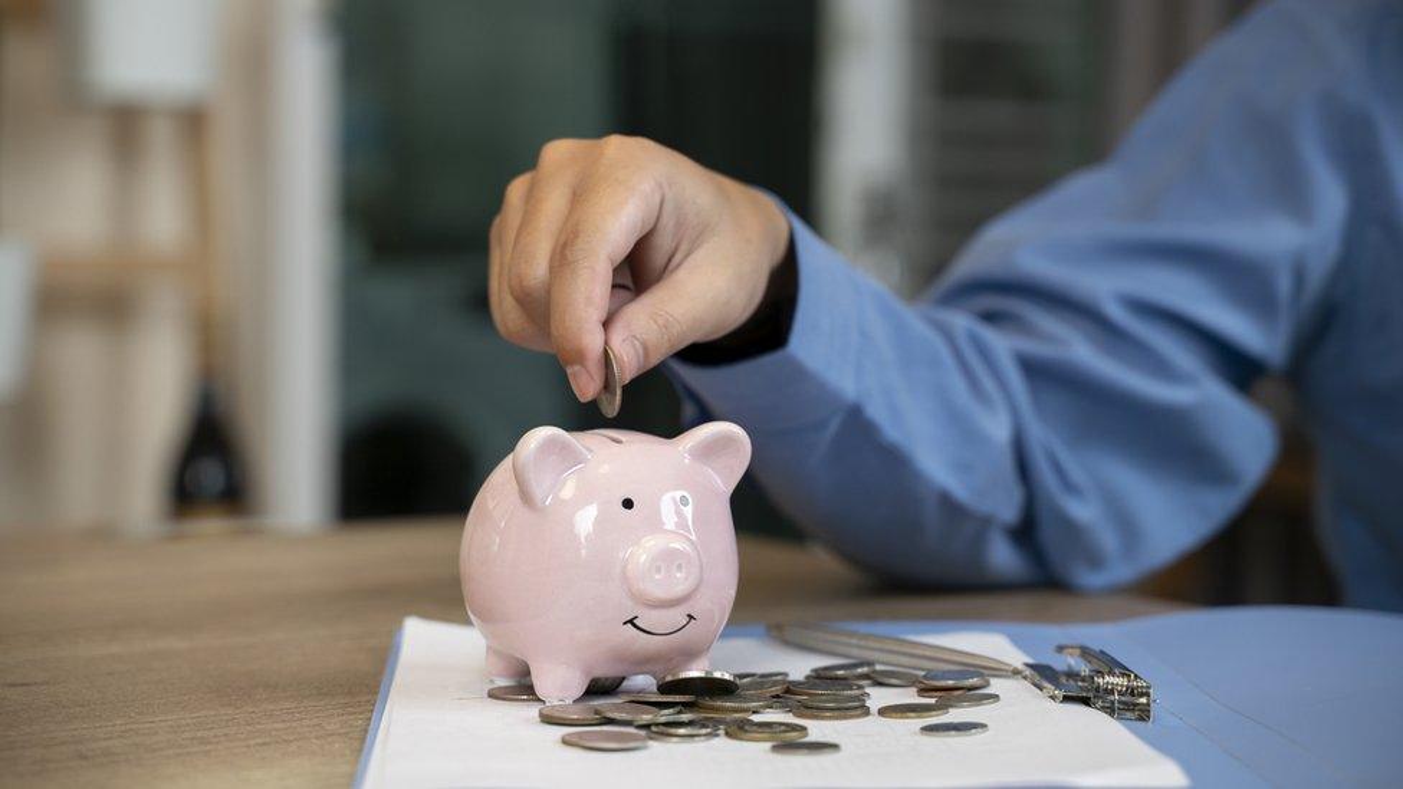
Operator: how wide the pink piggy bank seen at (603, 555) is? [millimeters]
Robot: roughly 100 millimeters
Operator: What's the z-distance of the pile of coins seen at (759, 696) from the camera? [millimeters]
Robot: roughly 754 millimeters
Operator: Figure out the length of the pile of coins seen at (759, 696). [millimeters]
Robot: roughly 168 millimeters
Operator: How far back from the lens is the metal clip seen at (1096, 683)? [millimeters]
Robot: roughly 741 millimeters
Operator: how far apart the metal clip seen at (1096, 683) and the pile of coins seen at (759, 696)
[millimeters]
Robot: roughly 114 millimeters
